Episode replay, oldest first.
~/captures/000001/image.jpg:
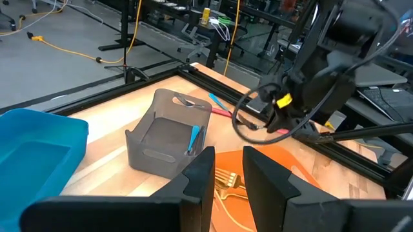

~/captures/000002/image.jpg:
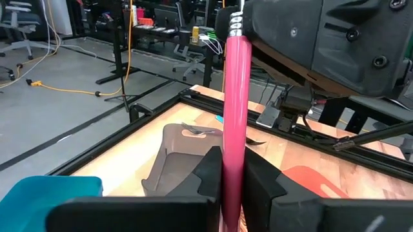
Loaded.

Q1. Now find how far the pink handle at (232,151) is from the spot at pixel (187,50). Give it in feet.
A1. approx. 10.2 feet

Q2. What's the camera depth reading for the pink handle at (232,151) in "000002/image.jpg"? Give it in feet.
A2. approx. 0.3 feet

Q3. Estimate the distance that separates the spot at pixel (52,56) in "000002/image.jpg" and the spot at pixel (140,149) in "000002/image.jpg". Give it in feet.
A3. approx. 12.7 feet

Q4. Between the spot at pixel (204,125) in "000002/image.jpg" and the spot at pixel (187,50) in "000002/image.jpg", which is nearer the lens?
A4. the spot at pixel (204,125) in "000002/image.jpg"

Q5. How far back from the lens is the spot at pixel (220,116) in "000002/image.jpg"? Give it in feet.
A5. approx. 2.3 feet

